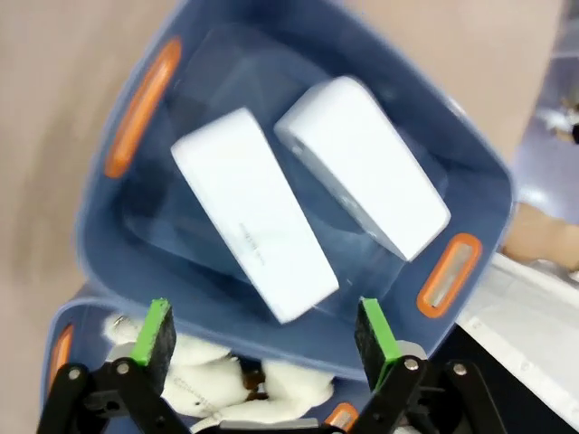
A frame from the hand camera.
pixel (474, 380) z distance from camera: 3 inches
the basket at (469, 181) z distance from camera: 10 inches
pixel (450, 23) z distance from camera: 9 inches
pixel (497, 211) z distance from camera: 10 inches
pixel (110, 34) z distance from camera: 9 inches
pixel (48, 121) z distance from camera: 10 inches
